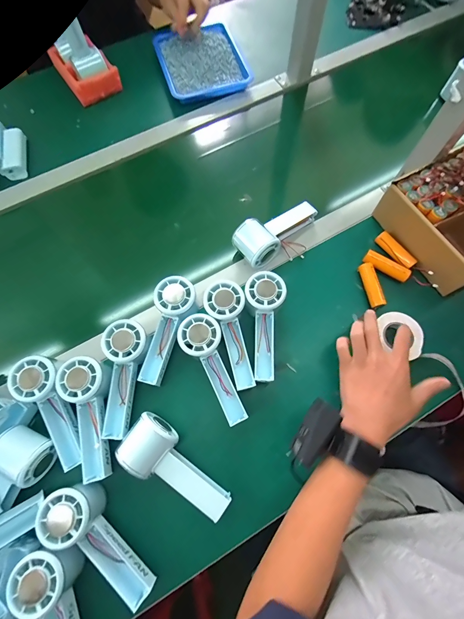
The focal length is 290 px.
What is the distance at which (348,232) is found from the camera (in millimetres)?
501

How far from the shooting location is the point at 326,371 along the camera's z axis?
1.403 ft

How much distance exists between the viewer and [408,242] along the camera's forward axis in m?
0.459

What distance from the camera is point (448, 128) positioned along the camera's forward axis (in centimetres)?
41.6

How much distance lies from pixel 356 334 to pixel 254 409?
0.177 meters

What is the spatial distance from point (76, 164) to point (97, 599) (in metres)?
0.678

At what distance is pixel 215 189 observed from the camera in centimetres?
112.8

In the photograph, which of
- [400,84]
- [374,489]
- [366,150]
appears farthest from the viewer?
[366,150]

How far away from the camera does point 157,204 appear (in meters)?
1.141

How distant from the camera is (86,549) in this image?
327 mm

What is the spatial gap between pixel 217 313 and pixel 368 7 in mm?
843

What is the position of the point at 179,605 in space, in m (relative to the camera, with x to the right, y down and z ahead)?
(-0.160, 0.900, 0.879)

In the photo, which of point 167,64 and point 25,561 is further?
point 167,64

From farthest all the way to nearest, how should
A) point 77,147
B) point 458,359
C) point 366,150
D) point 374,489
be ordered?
point 366,150 > point 77,147 > point 458,359 > point 374,489

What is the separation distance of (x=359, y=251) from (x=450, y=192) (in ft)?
0.481

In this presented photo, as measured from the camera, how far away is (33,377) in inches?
14.50

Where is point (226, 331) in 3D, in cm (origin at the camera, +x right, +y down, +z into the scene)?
(-0.8, 3.2, 41.2)

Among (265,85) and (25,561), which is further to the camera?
(265,85)

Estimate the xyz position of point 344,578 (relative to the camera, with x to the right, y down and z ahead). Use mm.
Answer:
(117, 280, 301)

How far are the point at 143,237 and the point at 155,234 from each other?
0.055 meters

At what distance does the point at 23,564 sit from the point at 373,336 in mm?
480

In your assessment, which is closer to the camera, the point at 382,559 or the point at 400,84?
the point at 382,559

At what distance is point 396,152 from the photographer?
49.52 inches
